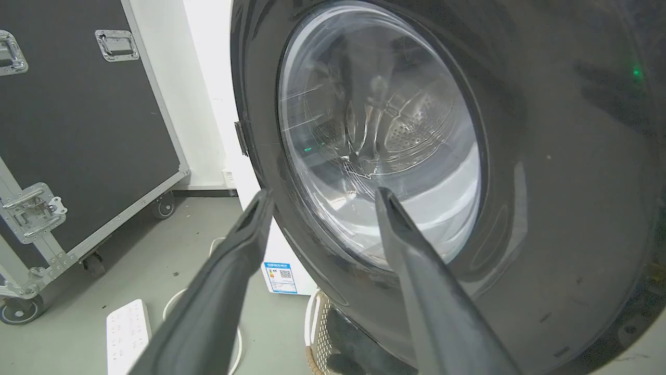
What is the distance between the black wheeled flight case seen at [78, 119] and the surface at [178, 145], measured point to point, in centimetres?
40.8cm
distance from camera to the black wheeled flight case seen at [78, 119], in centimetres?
74.6cm
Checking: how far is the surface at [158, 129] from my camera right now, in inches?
41.1in
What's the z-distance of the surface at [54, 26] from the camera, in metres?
0.657m
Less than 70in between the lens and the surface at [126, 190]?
Yes
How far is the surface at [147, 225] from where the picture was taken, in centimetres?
112.2cm
